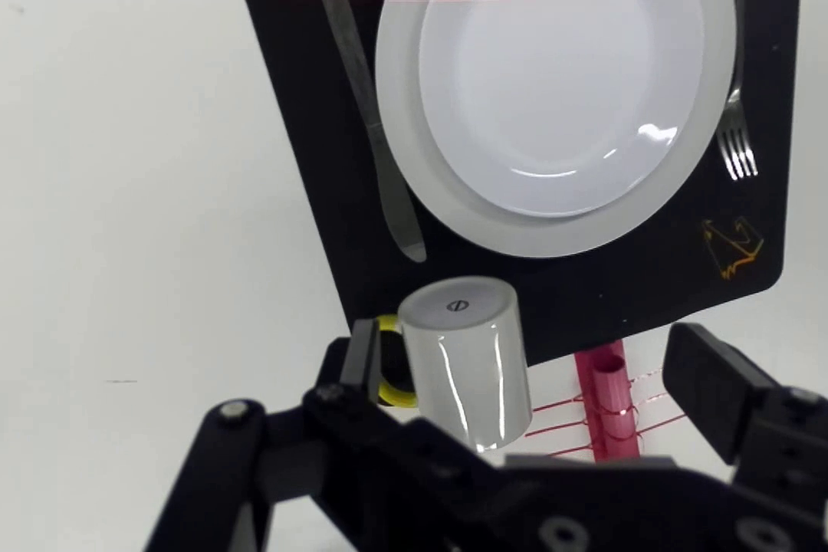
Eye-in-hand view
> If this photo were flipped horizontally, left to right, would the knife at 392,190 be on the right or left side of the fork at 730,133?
right
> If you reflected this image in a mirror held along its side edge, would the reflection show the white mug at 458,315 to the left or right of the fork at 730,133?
right
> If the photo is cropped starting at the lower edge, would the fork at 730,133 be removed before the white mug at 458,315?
no
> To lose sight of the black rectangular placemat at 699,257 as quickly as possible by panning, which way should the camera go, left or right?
left
